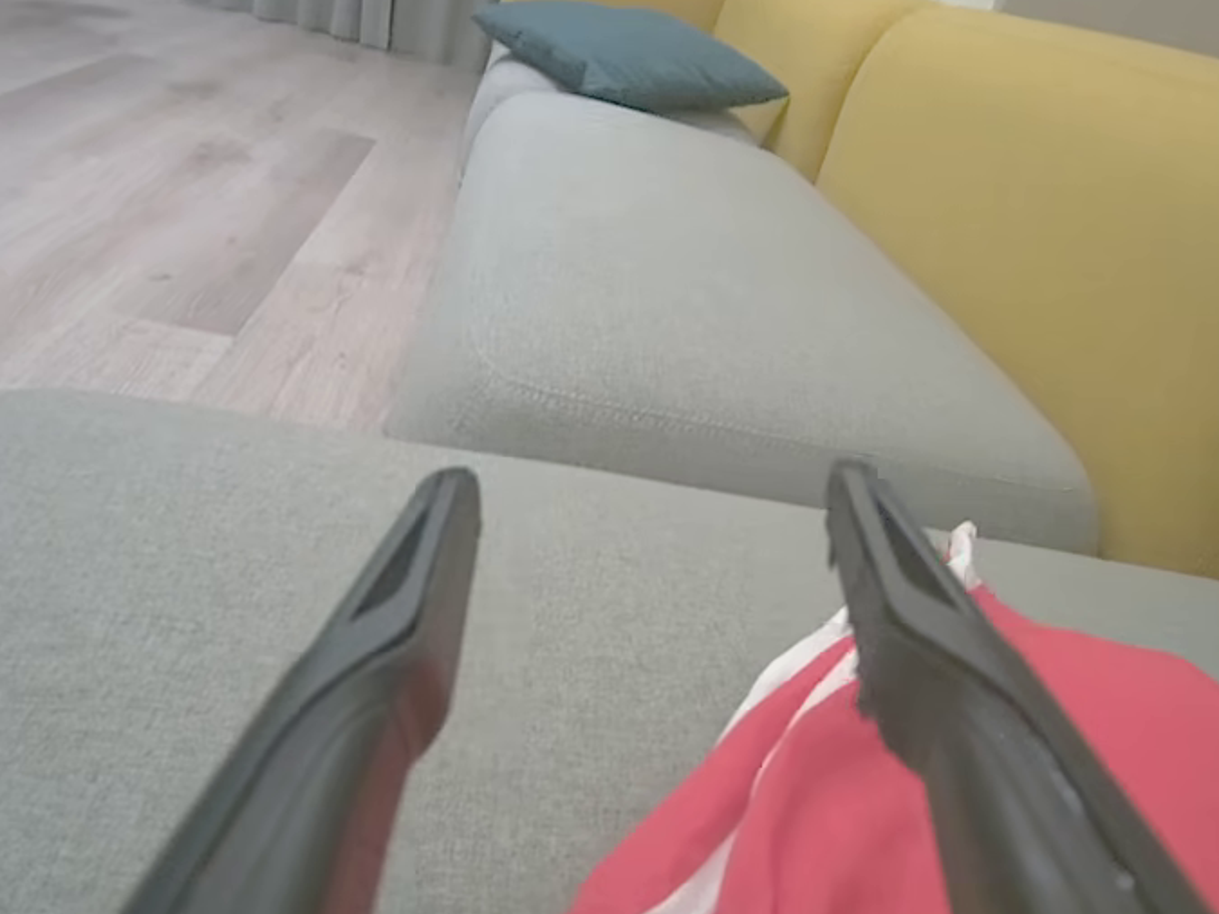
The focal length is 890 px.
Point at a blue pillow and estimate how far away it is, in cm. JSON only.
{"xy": [634, 58], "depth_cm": 160.1}
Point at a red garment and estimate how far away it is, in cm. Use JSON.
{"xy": [763, 913], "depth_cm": 18.9}
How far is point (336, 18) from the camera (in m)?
3.36
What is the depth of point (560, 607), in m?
0.35
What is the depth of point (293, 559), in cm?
34.0
